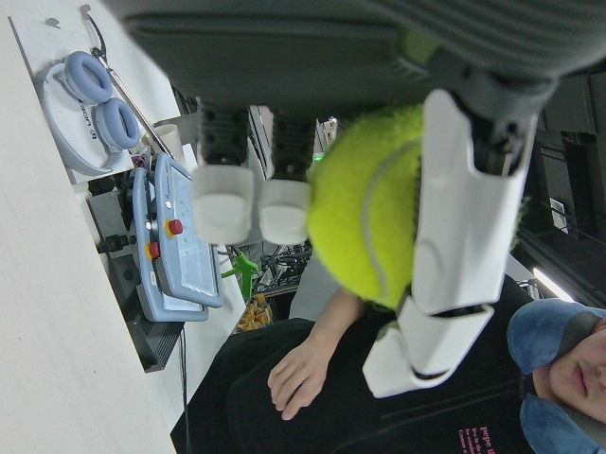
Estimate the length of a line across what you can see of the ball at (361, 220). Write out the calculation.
True size ≈ 5.2 cm
Opposite edges: (357, 294), (369, 114)
Apparent size = √((369 - 357)² + (294 - 114)²) = 180 px
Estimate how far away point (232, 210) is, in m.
0.132
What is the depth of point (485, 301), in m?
0.094
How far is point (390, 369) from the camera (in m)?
0.127
